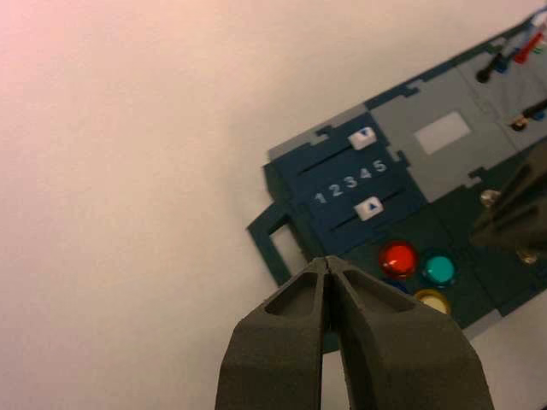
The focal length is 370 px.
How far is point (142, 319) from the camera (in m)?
0.347
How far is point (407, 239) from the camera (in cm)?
32.0
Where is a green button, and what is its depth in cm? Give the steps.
Pixel: (439, 270)
Edges: (426, 263), (453, 276)
Size in the image = √((453 − 426)² + (276 − 263)²) = 30 px
Real size ≈ 2.5 cm
Depth = focal length × real size ÷ size in the image = 370 × 2.5 ÷ 30 = 30.8 cm
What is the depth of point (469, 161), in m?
0.338
